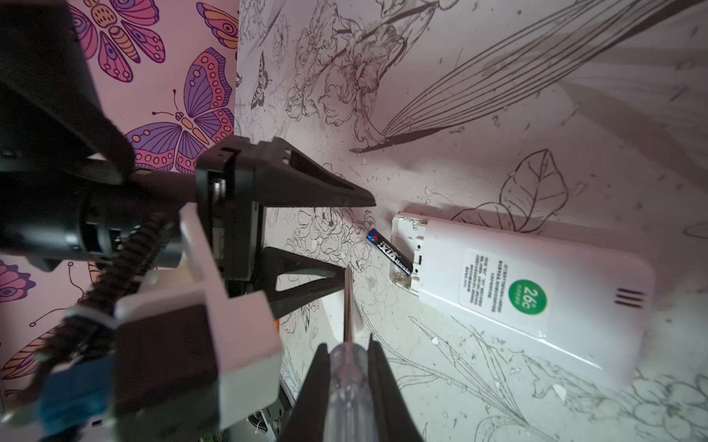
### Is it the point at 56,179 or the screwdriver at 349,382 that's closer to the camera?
the screwdriver at 349,382

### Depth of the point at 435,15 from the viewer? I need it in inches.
6.7 in

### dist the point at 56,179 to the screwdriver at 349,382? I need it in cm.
17.2 cm

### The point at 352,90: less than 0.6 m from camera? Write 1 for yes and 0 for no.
1

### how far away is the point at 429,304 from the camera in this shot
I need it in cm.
16.6 cm

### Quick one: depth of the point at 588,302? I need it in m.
0.106 m

